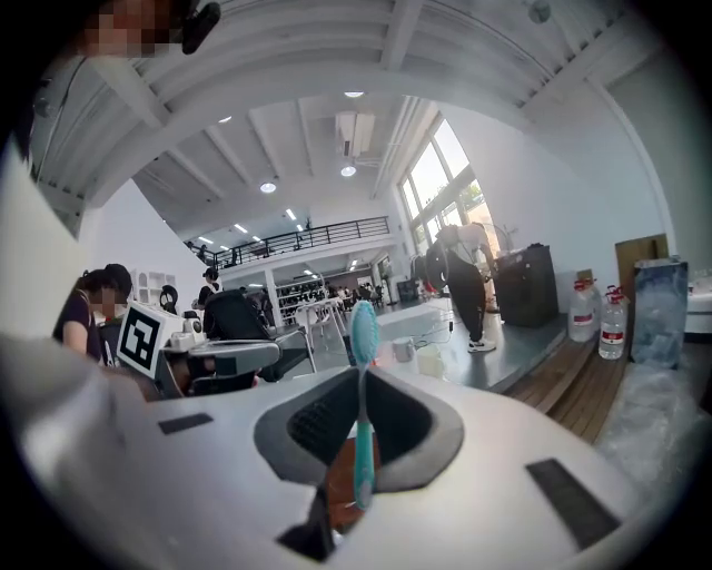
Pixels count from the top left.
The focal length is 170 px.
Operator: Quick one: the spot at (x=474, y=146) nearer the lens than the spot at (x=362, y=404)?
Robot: no
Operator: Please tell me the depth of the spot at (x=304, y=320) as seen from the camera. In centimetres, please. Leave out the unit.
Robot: 241
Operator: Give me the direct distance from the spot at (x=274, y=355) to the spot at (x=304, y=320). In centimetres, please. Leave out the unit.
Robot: 242
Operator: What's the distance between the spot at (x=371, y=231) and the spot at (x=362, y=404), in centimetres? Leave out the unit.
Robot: 691
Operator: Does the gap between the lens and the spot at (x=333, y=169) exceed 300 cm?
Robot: yes
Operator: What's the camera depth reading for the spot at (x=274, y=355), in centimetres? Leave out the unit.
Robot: 17
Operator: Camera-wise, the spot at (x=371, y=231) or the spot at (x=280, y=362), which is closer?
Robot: spot at (x=280, y=362)
